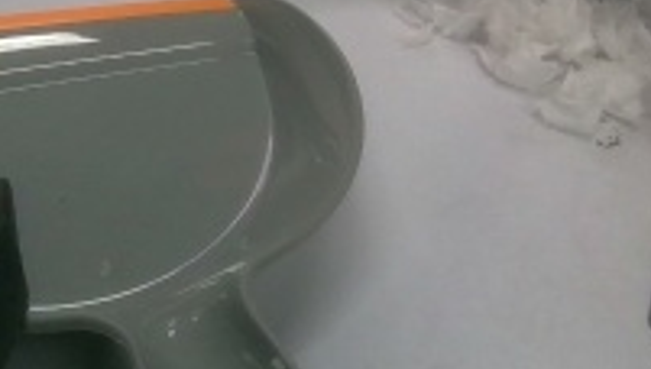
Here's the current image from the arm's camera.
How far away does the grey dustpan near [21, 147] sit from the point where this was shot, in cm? 19.6 centimeters
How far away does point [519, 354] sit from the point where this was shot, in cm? 19.0 centimeters
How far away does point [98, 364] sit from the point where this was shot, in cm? 15.8 centimeters
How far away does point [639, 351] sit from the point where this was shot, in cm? 20.1 centimeters
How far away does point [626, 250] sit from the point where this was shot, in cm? 22.9 centimeters
